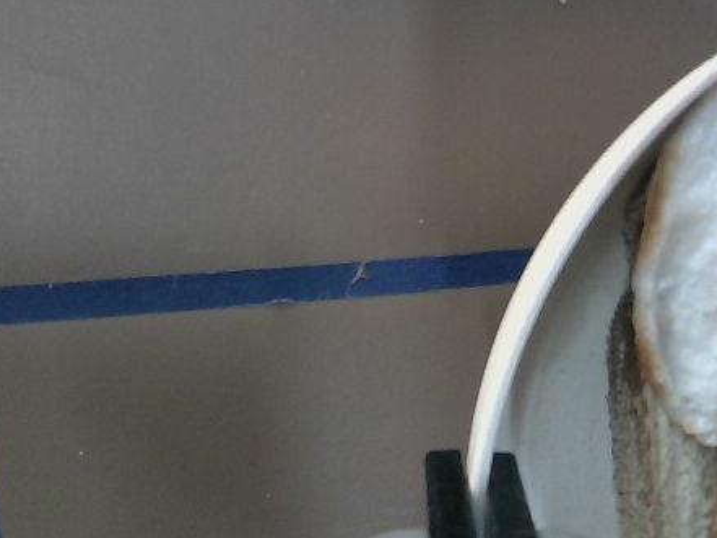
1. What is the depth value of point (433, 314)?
0.215 meters.
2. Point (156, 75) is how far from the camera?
0.187 meters.
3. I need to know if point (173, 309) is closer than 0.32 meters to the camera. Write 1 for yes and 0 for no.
1
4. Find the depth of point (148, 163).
0.192 meters.
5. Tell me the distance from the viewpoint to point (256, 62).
0.189 meters.
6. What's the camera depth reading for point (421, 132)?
0.199 meters.
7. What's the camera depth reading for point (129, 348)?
0.206 meters.
